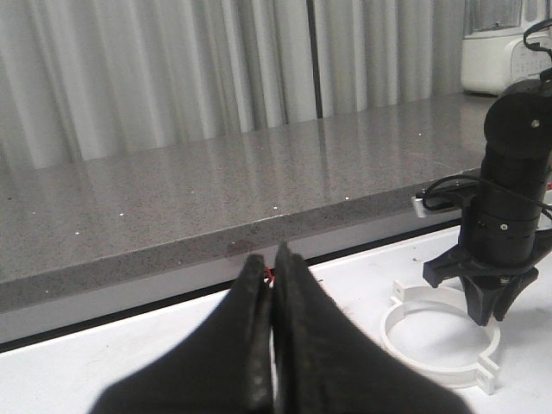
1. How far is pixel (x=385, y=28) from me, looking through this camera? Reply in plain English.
Pixel (x=385, y=28) sits 50.8 in from the camera.
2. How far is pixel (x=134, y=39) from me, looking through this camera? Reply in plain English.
Pixel (x=134, y=39) sits 42.3 in from the camera.
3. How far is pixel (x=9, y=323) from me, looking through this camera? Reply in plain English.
Pixel (x=9, y=323) sits 21.7 in from the camera.
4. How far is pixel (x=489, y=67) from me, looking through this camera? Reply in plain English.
Pixel (x=489, y=67) sits 47.0 in from the camera.
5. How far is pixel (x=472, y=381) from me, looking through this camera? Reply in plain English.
Pixel (x=472, y=381) sits 16.1 in from the camera.
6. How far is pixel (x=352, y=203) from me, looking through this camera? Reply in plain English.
Pixel (x=352, y=203) sits 25.3 in from the camera.
